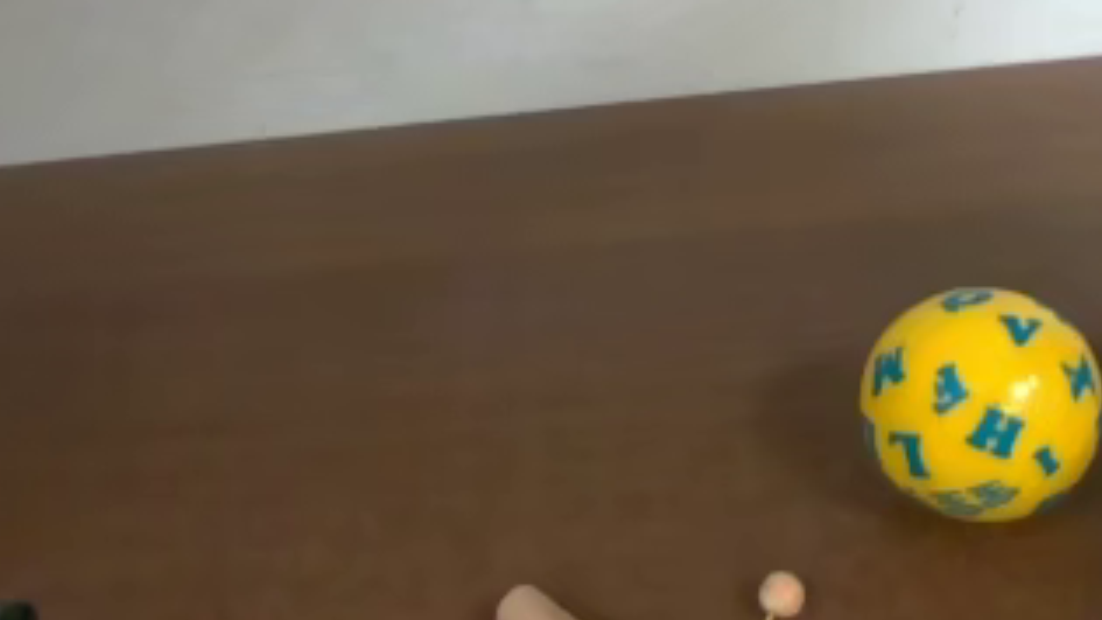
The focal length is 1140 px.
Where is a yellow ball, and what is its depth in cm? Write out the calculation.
Pixel: (977, 394)
Endpoints: (983, 288), (983, 520)
Size in the image = 520 - 288 = 232 px
Physical size ≈ 6.6 cm
Depth = focal length · physical size / size in the image = 1140 · 6.6 / 232 = 32.4 cm
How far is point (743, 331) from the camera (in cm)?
44.0
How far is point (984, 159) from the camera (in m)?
0.535
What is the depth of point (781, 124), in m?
0.596
